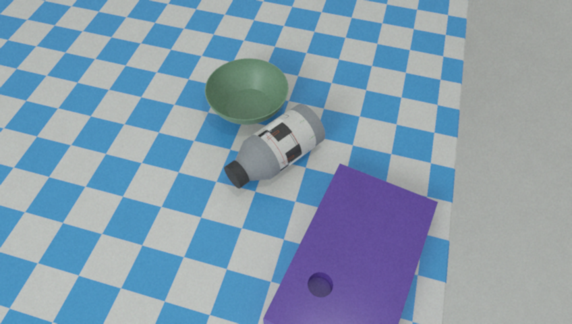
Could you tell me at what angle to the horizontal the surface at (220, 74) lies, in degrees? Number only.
66
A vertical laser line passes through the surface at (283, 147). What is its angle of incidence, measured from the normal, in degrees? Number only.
41
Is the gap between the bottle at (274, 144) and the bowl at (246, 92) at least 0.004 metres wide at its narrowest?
yes
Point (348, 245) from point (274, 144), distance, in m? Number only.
0.135
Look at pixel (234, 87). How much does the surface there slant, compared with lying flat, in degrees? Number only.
46
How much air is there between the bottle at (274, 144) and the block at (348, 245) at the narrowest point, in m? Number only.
0.037
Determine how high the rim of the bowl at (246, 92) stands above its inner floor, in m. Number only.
0.034
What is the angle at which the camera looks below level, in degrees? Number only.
57
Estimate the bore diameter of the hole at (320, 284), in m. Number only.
0.025
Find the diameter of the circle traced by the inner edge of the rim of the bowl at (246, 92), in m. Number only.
0.102
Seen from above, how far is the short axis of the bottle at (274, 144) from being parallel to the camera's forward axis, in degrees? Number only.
41
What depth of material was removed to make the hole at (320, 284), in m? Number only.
0.014
